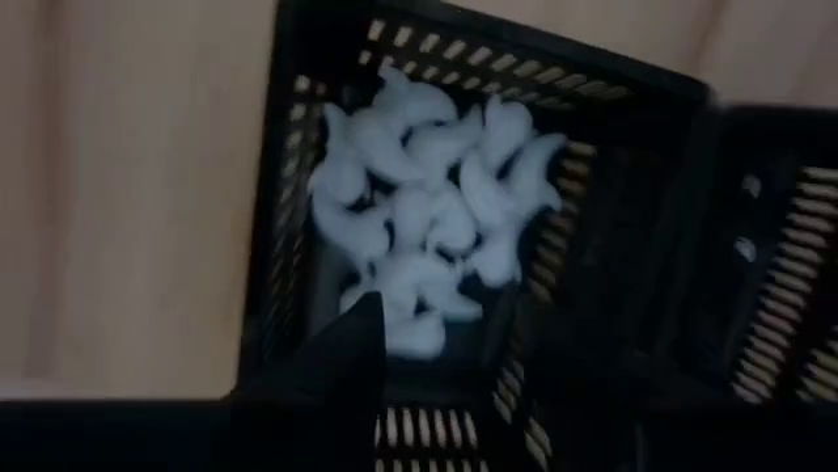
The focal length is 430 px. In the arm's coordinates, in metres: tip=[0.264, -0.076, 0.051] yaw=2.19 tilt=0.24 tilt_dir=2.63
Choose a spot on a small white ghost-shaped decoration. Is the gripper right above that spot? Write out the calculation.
Small white ghost-shaped decoration: at (507, 130)
Where the gripper would land: (422, 261)
Offset right in the picture ~ 0.029 m
Offset up in the picture ~ 0.047 m
Picture right, in the arm's axes = (cos(yaw), sin(yaw)) = (cos(2.19), sin(2.19)) = (-0.580, 0.814)
Picture up, in the arm's axes = (-sin(yaw), cos(yaw)) = (-0.814, -0.580)
Move = offset right * picture right + offset up * picture up = 0.029 * (-0.580, 0.814) + 0.047 * (-0.814, -0.580) = (-0.055, -0.004) m
Goal = tip + move = (0.264, -0.076) + (-0.055, -0.004) = (0.209, -0.080) m
Length of the move = sqrt((-0.055)**2 + (-0.004)**2) = 0.055 m
Lined up (within 0.02 m)? 0.055 >= 0.02, so no
